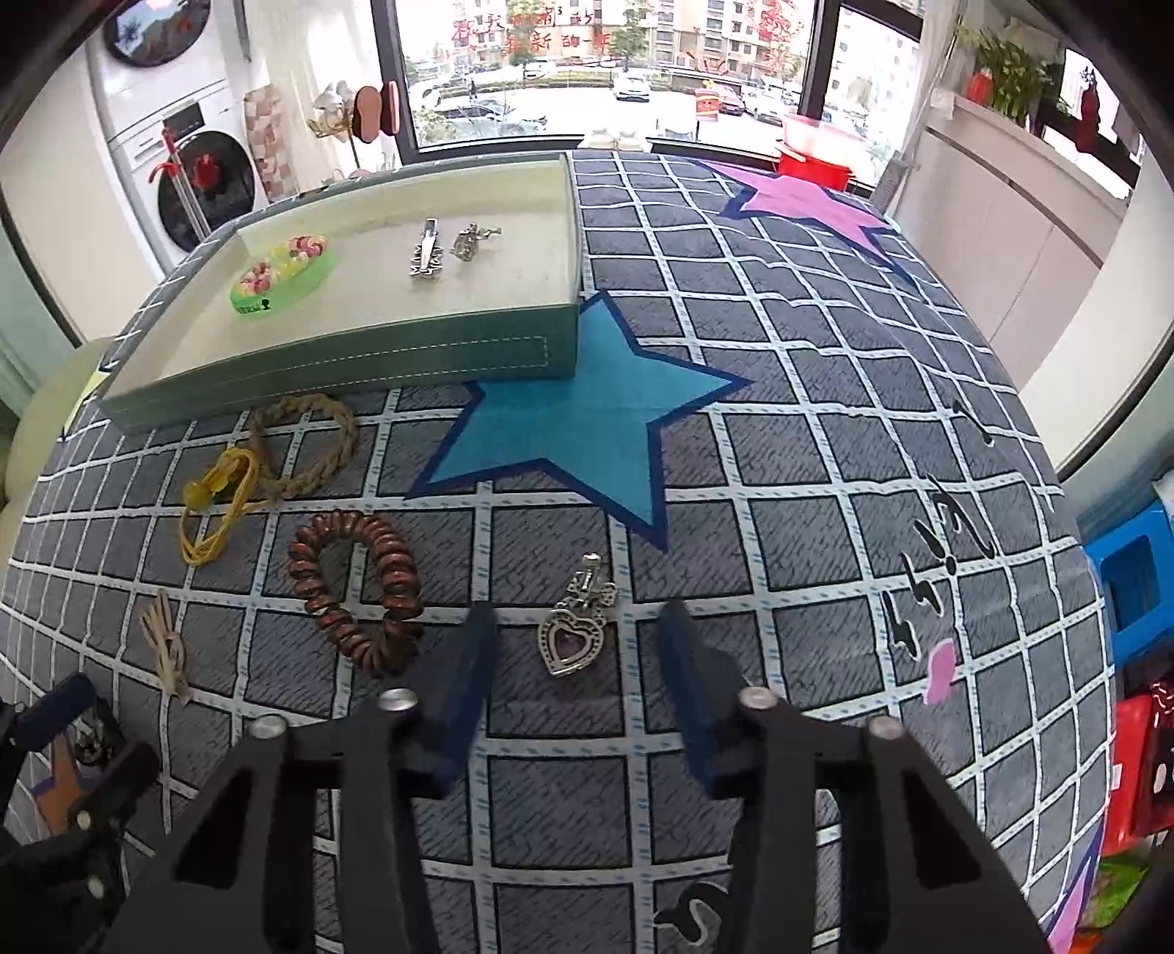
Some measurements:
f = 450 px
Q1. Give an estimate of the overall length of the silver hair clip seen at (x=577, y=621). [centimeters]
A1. It comes to about 3.2 centimeters.

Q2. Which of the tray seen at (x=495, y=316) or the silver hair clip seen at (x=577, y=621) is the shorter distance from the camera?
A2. Going with the silver hair clip.

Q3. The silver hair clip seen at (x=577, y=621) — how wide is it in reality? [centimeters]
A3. The silver hair clip seen at (x=577, y=621): about 1.6 centimeters.

